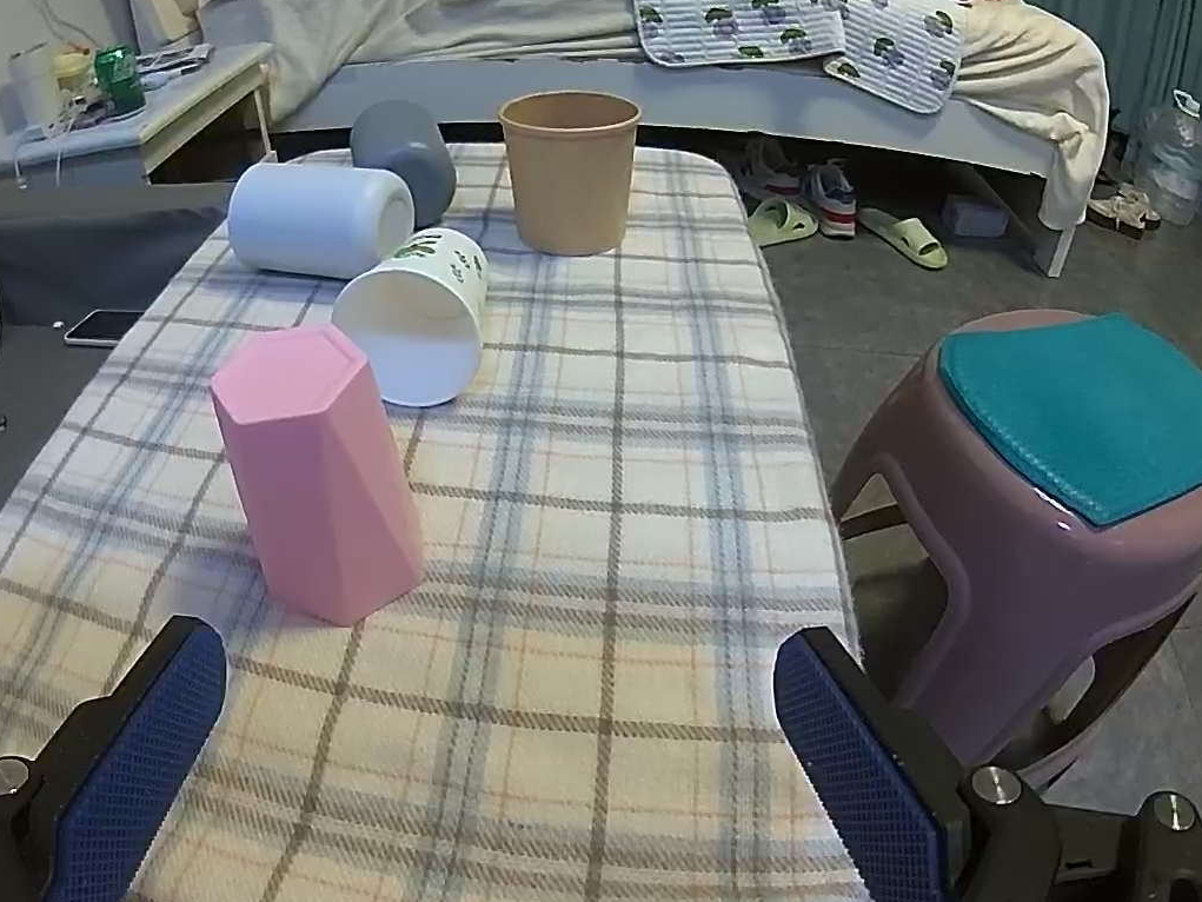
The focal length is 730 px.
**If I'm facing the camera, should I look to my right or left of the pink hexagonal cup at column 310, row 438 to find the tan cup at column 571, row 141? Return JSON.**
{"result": "left"}

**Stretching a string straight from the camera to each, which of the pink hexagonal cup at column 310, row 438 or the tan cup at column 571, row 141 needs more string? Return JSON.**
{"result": "the tan cup"}

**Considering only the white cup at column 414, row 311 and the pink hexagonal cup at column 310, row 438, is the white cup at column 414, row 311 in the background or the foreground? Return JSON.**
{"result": "the background"}

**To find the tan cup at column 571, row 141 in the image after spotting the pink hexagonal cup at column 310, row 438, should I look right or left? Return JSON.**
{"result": "right"}

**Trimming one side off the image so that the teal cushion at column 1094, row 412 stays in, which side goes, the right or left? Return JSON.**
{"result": "left"}

